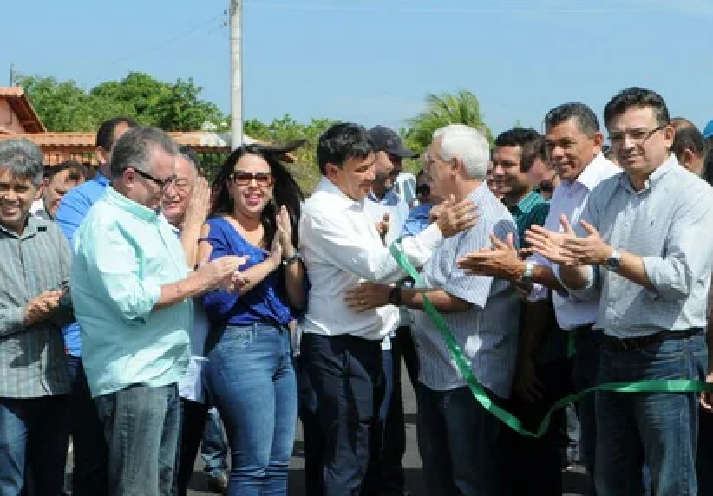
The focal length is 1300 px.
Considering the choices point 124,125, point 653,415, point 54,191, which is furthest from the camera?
point 54,191

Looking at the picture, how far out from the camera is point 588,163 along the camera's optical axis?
625cm

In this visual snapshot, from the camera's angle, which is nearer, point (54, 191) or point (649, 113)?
point (649, 113)

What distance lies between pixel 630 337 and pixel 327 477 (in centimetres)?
165

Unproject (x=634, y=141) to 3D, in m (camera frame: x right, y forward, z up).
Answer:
(1.13, 5.27, 0.44)

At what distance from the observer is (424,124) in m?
43.5

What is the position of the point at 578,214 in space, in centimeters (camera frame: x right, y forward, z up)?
(106, 617, 16)

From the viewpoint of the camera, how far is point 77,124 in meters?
50.0

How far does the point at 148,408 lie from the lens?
539 centimetres

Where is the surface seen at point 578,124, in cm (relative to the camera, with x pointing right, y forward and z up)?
(107, 626, 60)

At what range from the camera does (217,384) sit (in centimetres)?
588

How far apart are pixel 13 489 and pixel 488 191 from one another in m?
2.48

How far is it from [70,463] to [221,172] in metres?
4.17

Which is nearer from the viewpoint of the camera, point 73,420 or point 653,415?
point 653,415

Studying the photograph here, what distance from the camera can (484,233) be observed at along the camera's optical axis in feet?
19.4

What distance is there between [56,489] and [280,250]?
146 cm

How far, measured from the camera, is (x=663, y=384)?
5149mm

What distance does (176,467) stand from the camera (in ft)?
19.0

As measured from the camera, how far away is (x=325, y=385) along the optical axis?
19.8 feet

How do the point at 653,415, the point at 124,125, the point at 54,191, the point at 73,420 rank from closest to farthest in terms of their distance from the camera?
the point at 653,415 < the point at 73,420 < the point at 124,125 < the point at 54,191

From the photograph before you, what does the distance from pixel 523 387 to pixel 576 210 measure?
2.96ft

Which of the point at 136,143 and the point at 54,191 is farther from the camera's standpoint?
the point at 54,191

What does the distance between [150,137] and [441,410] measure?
1842 millimetres
